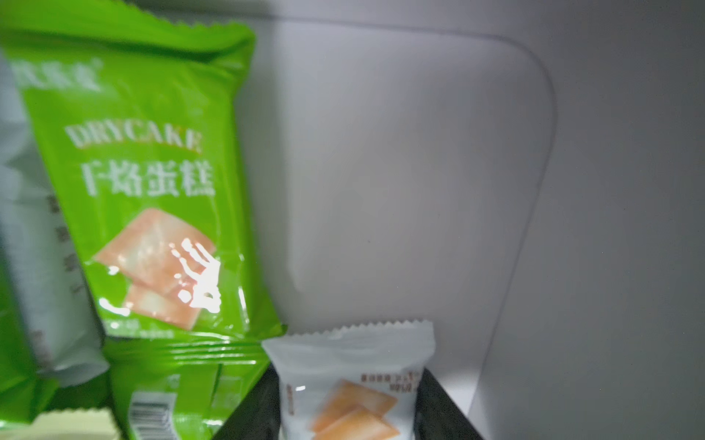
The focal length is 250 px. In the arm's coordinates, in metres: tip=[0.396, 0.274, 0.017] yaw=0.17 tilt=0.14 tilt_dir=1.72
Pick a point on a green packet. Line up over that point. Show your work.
Green packet: at (145, 190)
Where the gripper would land: (349, 369)
Gap right in the picture ≈ -0.055 m
Gap up in the picture ≈ 0.066 m
Picture right, in the arm's axes = (cos(yaw), sin(yaw)) = (cos(0.17), sin(0.17)) = (0.986, 0.169)
Picture up, in the arm's axes = (-sin(yaw), cos(yaw)) = (-0.169, 0.986)
Move = gap right × picture right + gap up × picture up = -0.055 × (0.986, 0.169) + 0.066 × (-0.169, 0.986) = (-0.065, 0.056) m
New position = tip + move = (0.396, 0.274) + (-0.065, 0.056) = (0.331, 0.330) m
Length of the move = √((-0.065)² + 0.056²) = 0.086 m
Lined up before moving (within 0.02 m)? 0.086 ≥ 0.02, so no
